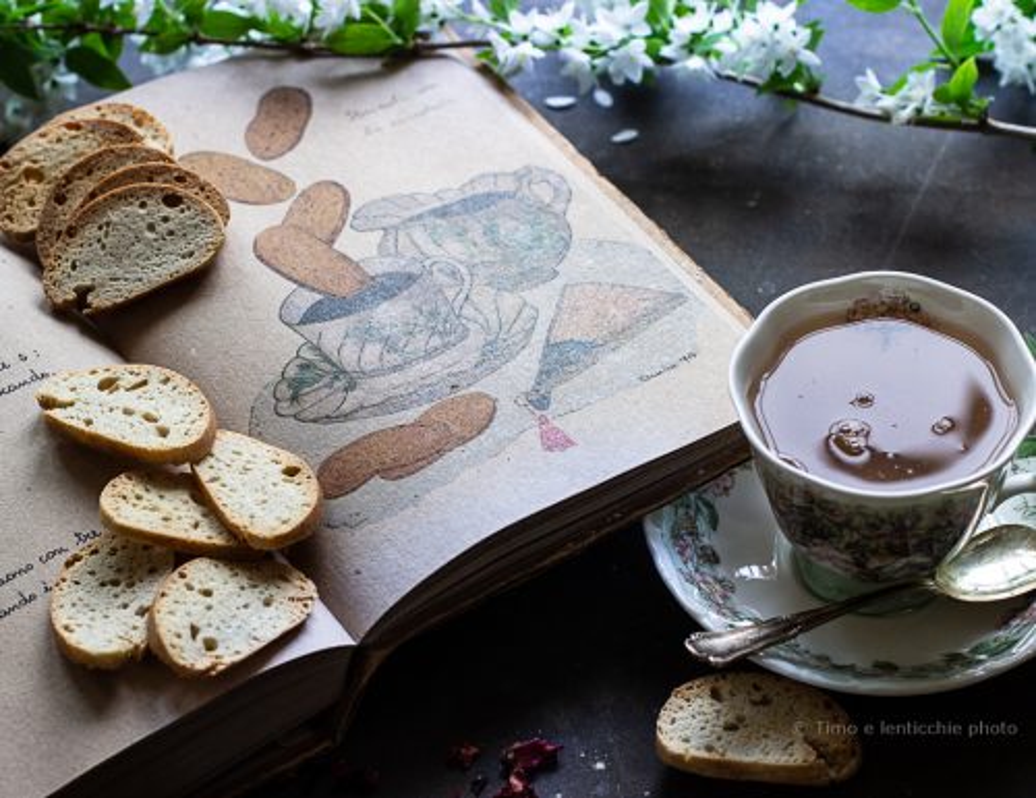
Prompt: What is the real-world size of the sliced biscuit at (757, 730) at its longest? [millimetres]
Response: 60 millimetres

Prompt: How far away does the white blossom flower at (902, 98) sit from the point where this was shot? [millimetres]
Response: 811 millimetres

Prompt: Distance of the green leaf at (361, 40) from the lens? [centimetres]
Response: 84.0 centimetres

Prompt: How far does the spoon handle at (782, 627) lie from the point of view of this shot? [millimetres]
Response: 669 millimetres

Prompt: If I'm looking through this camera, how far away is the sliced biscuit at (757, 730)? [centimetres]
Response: 66.1 centimetres

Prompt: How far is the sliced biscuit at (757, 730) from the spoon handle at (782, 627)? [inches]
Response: 1.3 inches

